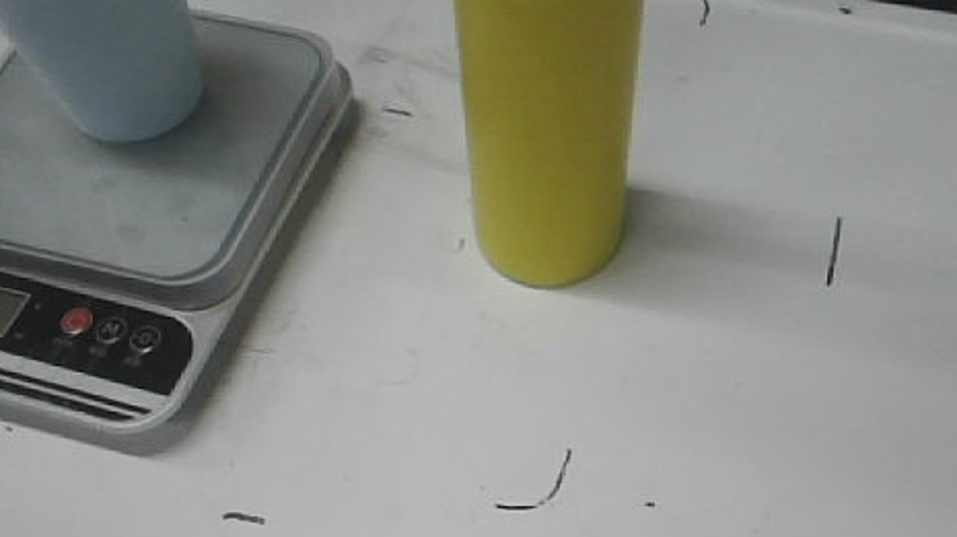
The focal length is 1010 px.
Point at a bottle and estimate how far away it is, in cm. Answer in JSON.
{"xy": [548, 3], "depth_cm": 30.6}
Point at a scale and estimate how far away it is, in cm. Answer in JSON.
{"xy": [64, 276], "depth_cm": 39.9}
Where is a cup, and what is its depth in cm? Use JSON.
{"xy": [91, 9], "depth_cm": 34.9}
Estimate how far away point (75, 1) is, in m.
0.343
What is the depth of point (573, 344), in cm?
41.0
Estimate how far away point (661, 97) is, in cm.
48.3
